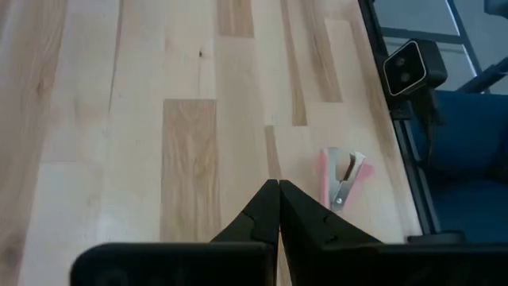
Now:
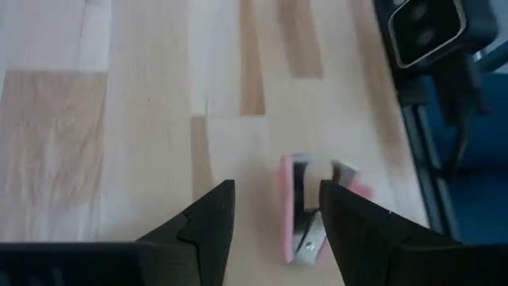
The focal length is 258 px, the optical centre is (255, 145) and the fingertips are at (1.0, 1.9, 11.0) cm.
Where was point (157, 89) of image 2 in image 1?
[244, 110]
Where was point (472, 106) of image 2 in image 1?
[434, 120]
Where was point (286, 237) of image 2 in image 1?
[325, 195]
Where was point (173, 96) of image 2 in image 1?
[253, 114]
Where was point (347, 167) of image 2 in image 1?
[359, 156]
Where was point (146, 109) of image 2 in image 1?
[239, 122]
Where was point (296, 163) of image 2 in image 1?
[330, 152]
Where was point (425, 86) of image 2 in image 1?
[407, 107]
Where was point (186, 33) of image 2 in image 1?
[257, 75]
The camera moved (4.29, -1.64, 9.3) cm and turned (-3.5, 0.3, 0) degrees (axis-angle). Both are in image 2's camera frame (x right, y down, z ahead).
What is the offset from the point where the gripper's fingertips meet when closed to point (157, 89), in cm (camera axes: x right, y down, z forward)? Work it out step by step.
Match in image 1: (244, 110)
Lens distortion: small
Corrected for the turn = (244, 110) rotated by (3.5, -0.3, 0) degrees = (243, 94)
Parallax in x = 243 - 157 = 86 px
Pixels from centre = 243 - 255 = -12 px
Depth = (focal length * move right - pixels from centre * move ahead) / parallax = (258 * 4.29 - (-12) * 9.3) / 86 = (1106.82 - (-111.6)) / 86 = 1218.42 / 86 = 14.2 cm
Right of the camera = (x - centre x) * depth / focal length = (157 - 255) * 14.2 / 258 = -5.4 cm
Down from the camera = (y - centre y) * depth / focal length = (89 - 145) * 14.2 / 258 = -3.1 cm
From the fingertips = (right, down, depth) - fingertips = (-5.4, -3.1, 14.2) - (1.0, 1.9, 11.0) = (-6.4, -5.0, 3.2) cm
Would closing now pinch that exact spot? no
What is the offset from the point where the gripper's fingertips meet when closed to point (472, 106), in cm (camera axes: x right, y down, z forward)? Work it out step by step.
Match in image 1: (434, 120)
Lens distortion: small
Corrected for the turn = (434, 120) rotated by (3.5, -0.3, 0) degrees = (433, 104)
Parallax in x = 433 - 472 = -39 px
Pixels from centre = 433 - 255 = 178 px
Depth = (focal length * move right - pixels from centre * move ahead) / parallax = (258 * 4.29 - 178 * 9.3) / (-39) = (1106.82 - 1655.4) / (-39) = -548.58 / (-39) = 14.1 cm
Right of the camera ≈ 12.0 cm
Down from the camera ≈ -2.2 cm
From the fingertips = (right, down, depth) - fingertips = (12.0, -2.2, 14.1) - (1.0, 1.9, 11.0) = (11.0, -4.1, 3.1) cm
Would closing now pinch that exact spot? no
